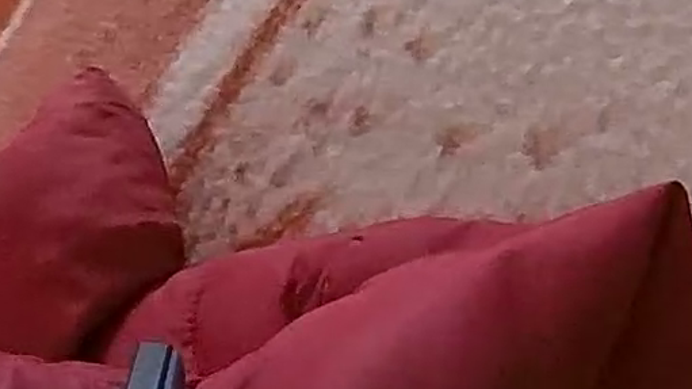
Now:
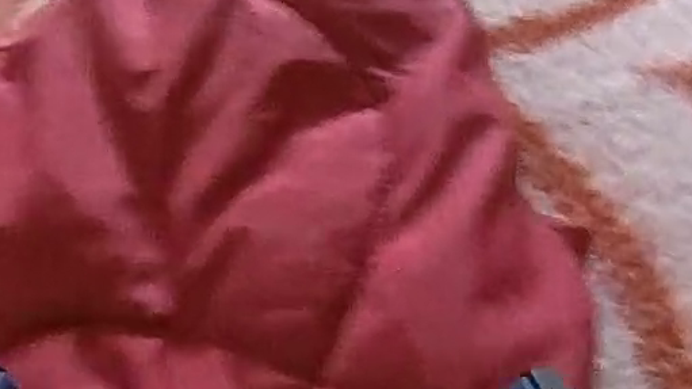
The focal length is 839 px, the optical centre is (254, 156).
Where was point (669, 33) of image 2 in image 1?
out of view
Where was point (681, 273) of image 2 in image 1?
out of view
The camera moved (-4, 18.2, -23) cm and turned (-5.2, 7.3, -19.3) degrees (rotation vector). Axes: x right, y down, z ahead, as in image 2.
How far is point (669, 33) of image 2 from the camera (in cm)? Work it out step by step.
Match in image 1: out of view, so can't triangulate
Estimated depth ≈ 25.9 cm
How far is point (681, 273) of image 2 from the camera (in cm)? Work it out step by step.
Match in image 1: out of view, so can't triangulate
Estimated depth ≈ 20.9 cm
